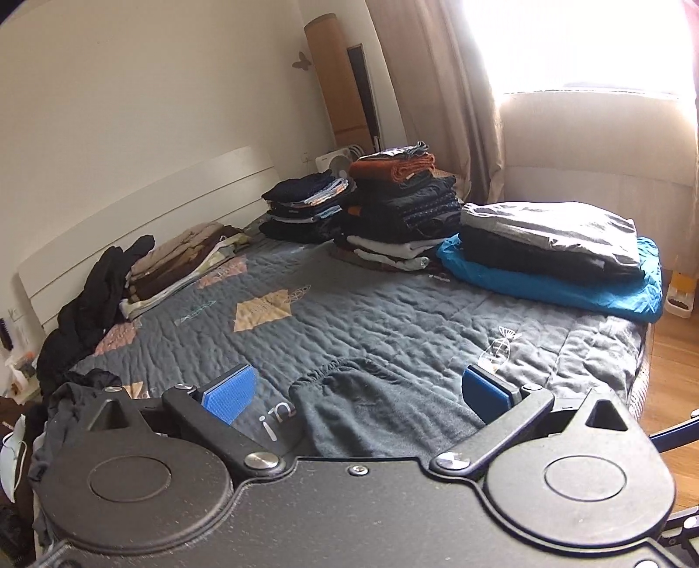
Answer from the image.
> How far does the blue sheet located at column 557, row 285 lie from the point of view of this shot? Round it. Reply in plain English.
0.6 m or so.
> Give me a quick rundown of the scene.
A bed with a dark grey-blue quilted cover has several stacks of folded clothes and fabric on it, plus some loose dark clothing on the left. Behind it are a white headboard, a pale wall and a bright window with beige curtains. A black gripper with blue pads is in the foreground.
> What's the distance from my viewpoint to the headboard located at column 144, row 206? Round it. Reply in plain English.
Roughly 1.4 m from the viewpoint.
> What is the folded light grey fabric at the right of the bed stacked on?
Dark folded fabric, with bright blue fabric beneath
> Distance of point column 154, row 148 from camera < 2.6 m? Return a boolean.
true
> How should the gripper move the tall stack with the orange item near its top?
Take a few pieces at a time from the top and keep them level so the folds hold and the stack doesn't topple.
> How far is it from the blue sheet located at column 557, row 285 over to the headboard located at column 144, row 206? Round it. Reply in plain English.
Looks like 1.8 m.
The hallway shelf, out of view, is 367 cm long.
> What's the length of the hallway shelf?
367 cm
